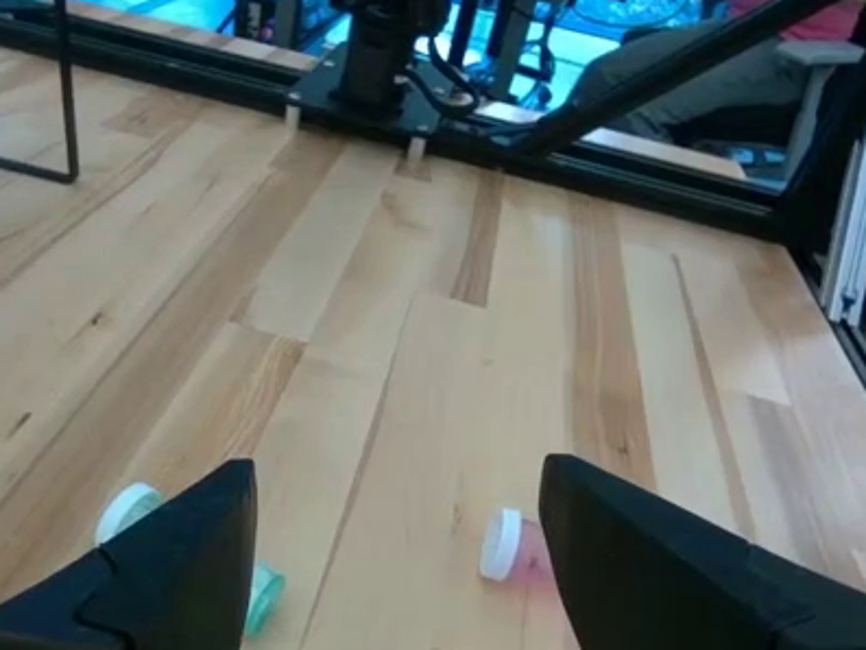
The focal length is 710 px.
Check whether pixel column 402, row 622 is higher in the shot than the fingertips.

No.

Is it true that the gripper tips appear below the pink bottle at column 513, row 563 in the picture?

No.

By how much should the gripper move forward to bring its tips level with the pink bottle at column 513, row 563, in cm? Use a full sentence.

Looking down the gripper's axis, the fingertips are behind the pink bottle at column 513, row 563 by 12.4 centimetres.

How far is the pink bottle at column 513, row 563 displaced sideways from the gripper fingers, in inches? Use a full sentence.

The off-center distance of the pink bottle at column 513, row 563 from the gripper centerline is 2.2 inches right.

